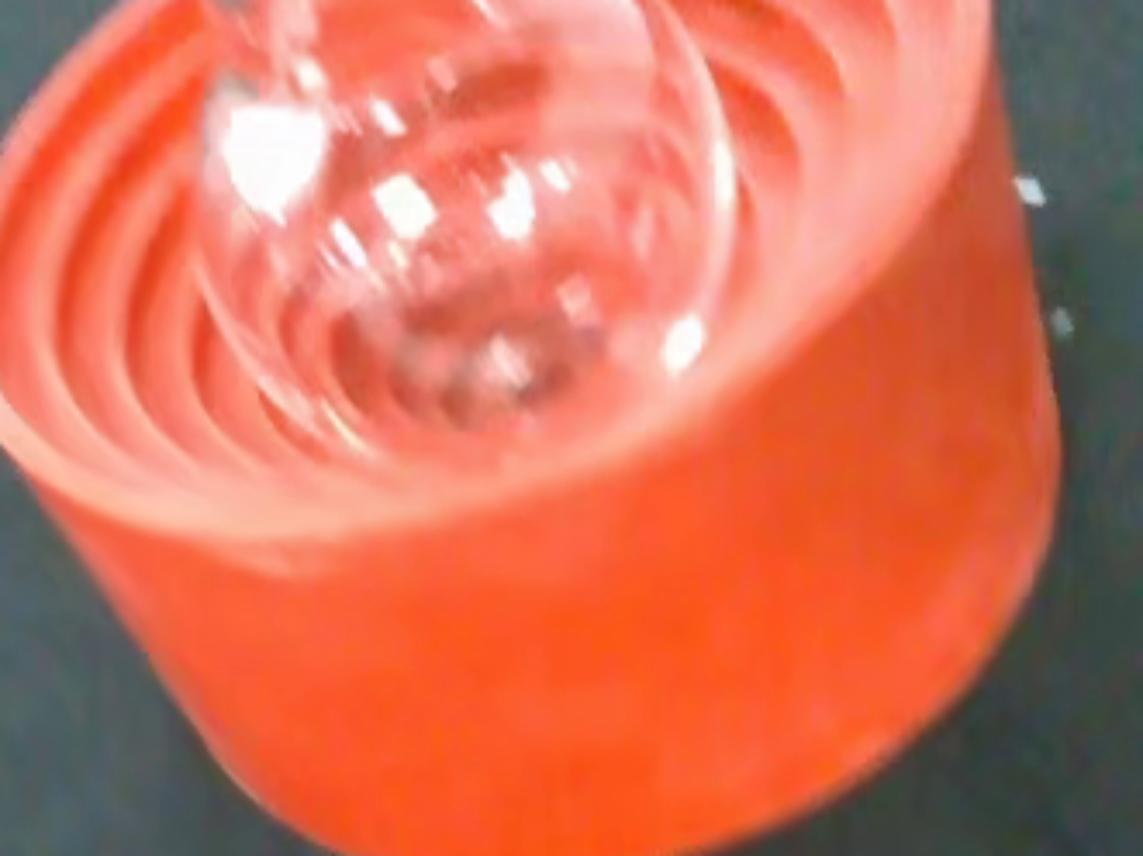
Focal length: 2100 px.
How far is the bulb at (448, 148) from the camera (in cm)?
18.2
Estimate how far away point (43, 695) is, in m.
0.231
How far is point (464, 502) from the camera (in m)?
0.154
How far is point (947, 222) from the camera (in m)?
0.160
